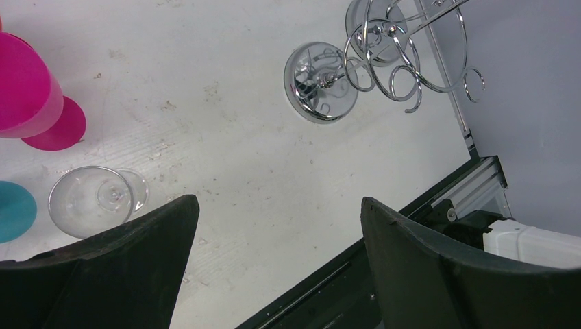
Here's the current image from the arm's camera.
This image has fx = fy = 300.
> What is the separation between the fingertips and the pink cup located at 41,116? Report lengths in centimetres. Leave out the unit.
23.5
